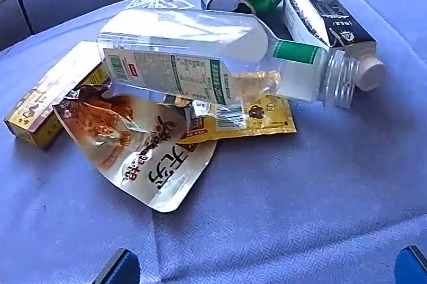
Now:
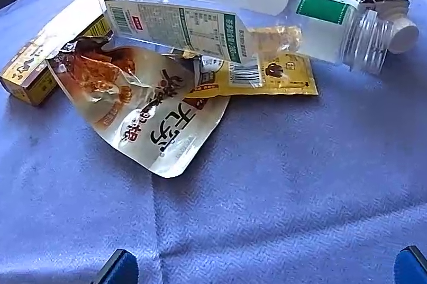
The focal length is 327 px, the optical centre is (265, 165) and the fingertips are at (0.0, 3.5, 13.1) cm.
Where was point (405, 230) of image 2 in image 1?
[378, 249]
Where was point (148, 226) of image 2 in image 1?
[150, 255]
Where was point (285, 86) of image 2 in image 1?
[266, 126]
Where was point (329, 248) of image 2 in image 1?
[310, 269]
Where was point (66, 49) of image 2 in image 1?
[71, 96]
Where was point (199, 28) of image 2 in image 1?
[188, 73]
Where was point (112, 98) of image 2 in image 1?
[113, 141]
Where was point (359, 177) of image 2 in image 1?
[336, 204]
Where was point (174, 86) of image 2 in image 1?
[168, 131]
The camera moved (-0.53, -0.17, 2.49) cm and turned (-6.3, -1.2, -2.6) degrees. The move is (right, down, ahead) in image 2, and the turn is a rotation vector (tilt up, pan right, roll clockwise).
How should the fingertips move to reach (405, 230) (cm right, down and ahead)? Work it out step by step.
Same point in image 1: (378, 249)
Lens distortion: too large to triangulate
Estimated depth ≈ 16.4 cm
Right of the camera ≈ 7.6 cm
Down from the camera ≈ 3.6 cm
Offset = (right, down, depth) − fingertips = (7.6, 3.6, 16.4) − (0.0, 3.5, 13.1) = (7.6, 0.1, 3.3) cm
Is that point where the fingertips would close? no
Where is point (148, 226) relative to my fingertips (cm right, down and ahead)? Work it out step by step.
Same point in image 1: (150, 255)
Lens distortion: too large to triangulate
Estimated depth ≈ 16.5 cm
Right of the camera ≈ -6.2 cm
Down from the camera ≈ 3.3 cm
Offset = (right, down, depth) − fingertips = (-6.2, 3.3, 16.5) − (0.0, 3.5, 13.1) = (-6.2, -0.2, 3.4) cm
Is that point where the fingertips would close? no
